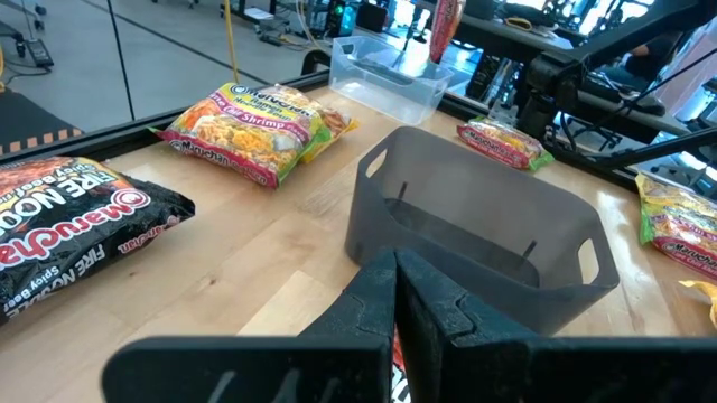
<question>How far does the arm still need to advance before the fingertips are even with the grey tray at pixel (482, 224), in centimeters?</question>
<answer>25.6 cm more.</answer>
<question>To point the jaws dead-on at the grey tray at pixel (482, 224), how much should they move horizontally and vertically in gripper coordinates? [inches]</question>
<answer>Move the gripper 4.6 in to the right and 3.7 in down.</answer>
